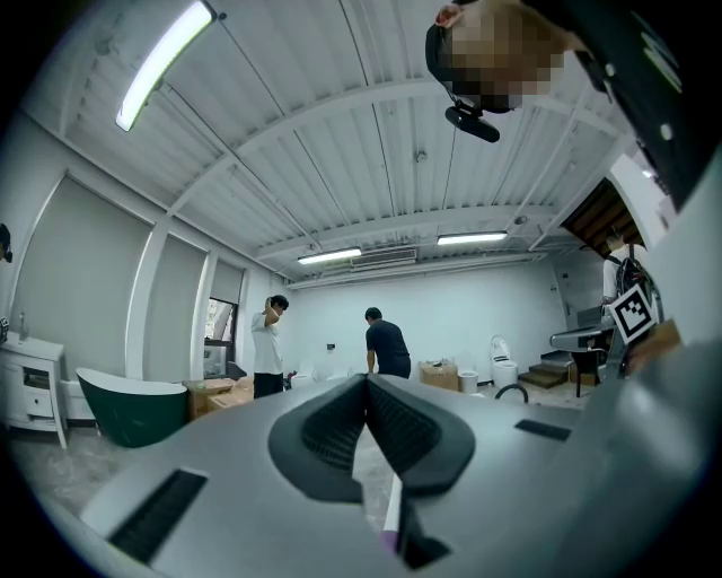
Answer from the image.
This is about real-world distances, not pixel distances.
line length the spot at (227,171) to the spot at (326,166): 118 cm
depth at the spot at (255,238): 280 cm
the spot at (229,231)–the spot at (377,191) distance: 260 cm
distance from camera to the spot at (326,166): 161 cm
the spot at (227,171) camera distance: 142 cm
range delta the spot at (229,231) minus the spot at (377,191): 48 cm
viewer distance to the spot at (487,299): 327 cm
